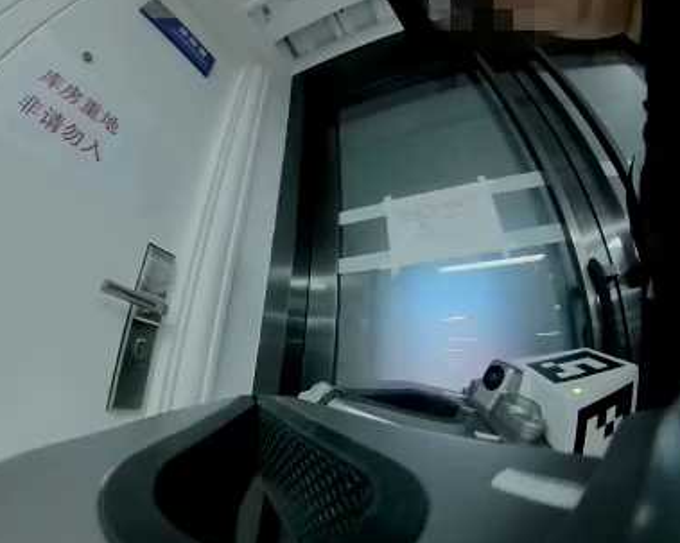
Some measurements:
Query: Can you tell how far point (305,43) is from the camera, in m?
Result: I'd estimate 1.386 m.
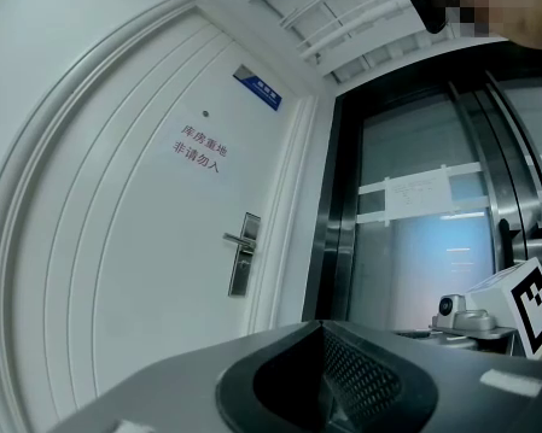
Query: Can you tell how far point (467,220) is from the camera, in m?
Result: I'd estimate 0.478 m.
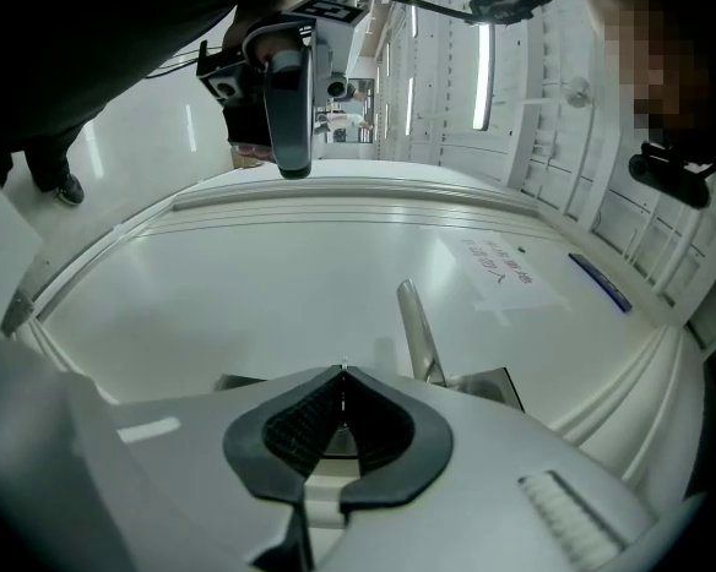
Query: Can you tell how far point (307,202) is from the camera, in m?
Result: I'd estimate 0.641 m.
